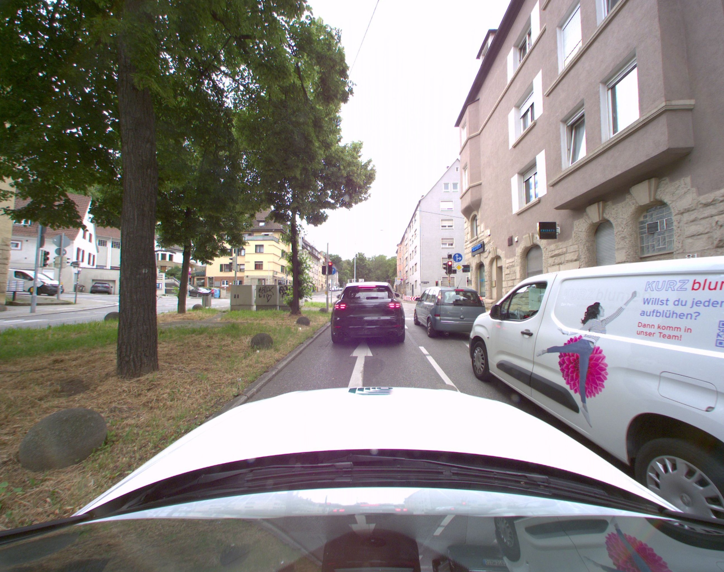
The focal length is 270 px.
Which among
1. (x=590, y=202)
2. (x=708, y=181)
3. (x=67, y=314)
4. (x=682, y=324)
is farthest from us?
(x=67, y=314)

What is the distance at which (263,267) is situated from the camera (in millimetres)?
48696

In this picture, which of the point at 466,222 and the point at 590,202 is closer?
the point at 590,202

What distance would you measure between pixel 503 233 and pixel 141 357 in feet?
48.8

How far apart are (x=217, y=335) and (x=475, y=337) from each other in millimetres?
5944

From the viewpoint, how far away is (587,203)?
848cm

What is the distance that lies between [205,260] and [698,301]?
12568 millimetres

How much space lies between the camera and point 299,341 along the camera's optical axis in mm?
6905

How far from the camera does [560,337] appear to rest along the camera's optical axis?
269 centimetres

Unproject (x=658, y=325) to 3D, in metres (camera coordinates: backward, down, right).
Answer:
(-1.87, 0.28, 2.02)

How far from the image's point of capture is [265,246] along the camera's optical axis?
48963mm

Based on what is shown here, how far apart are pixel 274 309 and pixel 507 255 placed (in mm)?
11523

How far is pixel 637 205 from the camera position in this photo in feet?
22.6

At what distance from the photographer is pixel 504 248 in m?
14.0

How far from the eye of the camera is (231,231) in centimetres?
1205

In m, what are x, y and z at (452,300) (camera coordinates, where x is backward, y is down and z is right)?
(-8.33, 0.51, 2.61)

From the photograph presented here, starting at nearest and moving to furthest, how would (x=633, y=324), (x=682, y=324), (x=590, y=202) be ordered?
(x=682, y=324) → (x=633, y=324) → (x=590, y=202)

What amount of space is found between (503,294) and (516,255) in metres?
9.98

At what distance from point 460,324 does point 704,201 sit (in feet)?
17.9

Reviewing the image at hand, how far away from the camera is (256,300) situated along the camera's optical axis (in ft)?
47.0

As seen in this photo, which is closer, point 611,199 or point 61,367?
point 61,367

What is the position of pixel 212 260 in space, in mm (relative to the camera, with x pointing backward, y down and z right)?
(-11176, -963, -6360)

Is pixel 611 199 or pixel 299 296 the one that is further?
pixel 299 296
